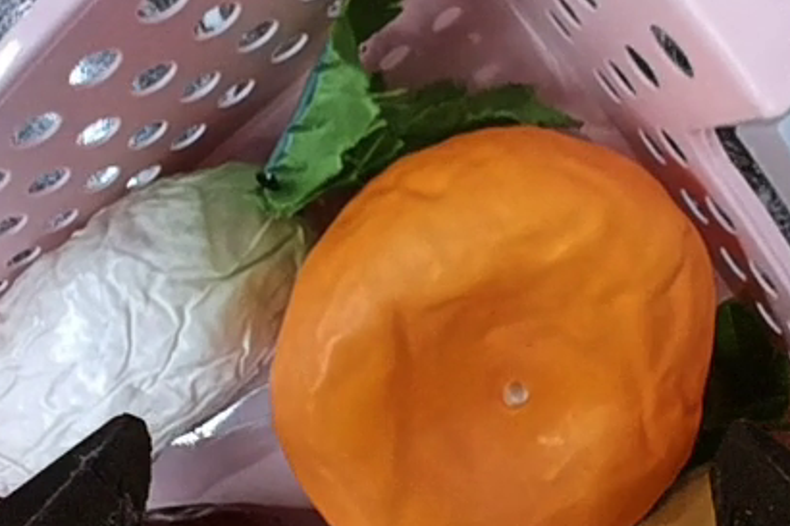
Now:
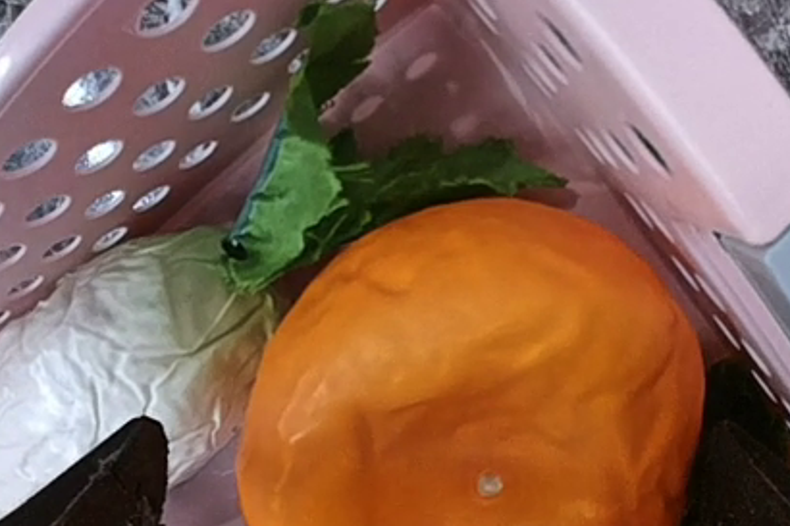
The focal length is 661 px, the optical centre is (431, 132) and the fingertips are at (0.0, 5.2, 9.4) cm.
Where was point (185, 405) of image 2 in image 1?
[218, 327]
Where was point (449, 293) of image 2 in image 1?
[483, 194]
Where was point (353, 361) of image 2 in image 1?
[392, 260]
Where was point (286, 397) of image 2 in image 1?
[324, 302]
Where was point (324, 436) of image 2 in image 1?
[362, 335]
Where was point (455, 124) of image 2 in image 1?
[477, 73]
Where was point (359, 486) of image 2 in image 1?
[393, 389]
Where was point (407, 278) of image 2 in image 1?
[442, 184]
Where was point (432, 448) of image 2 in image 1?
[464, 352]
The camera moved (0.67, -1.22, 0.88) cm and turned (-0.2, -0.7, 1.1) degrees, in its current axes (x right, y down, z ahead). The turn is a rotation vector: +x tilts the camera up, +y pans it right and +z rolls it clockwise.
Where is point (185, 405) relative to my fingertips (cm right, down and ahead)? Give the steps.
Same point in image 1: (218, 327)
Lens distortion: too large to triangulate
Depth by eye ≈ 10.8 cm
Right of the camera ≈ -4.5 cm
Down from the camera ≈ 5.0 cm
From the fingertips = (right, down, depth) − fingertips = (-4.5, 5.0, 10.8) − (0.0, 5.2, 9.4) = (-4.5, -0.2, 1.4) cm
If I closed now, would that point be between the fingertips? maybe
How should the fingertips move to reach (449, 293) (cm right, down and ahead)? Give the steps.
Same point in image 1: (483, 194)
Lens distortion: small
With the camera's turn undone = (483, 194) rotated by (0.2, 0.7, -1.1) degrees = (492, 191)
Shift in y = 191 − 293 = -102 px
Pixels from centre = 191 − 132 = 59 px
Depth = (focal length × move down − pixels from centre × move ahead) / shift = (661 × (-1.22) − 59 × 0.88) / (-102) = (-806.42 − 51.92) / (-102) = -858.34 / (-102) = 8.4 cm
Right of the camera = (x − centre x) × depth / focal length = (449 − 431) × 8.4 / 661 = 0.2 cm
Down from the camera = (y − centre y) × depth / focal length = (293 − 132) × 8.4 / 661 = 2.0 cm
From the fingertips = (right, down, depth) − fingertips = (0.2, 2.0, 8.4) − (0.0, 5.2, 9.4) = (0.2, -3.2, -1.0) cm
If I closed now, would that point be between the fingertips? no
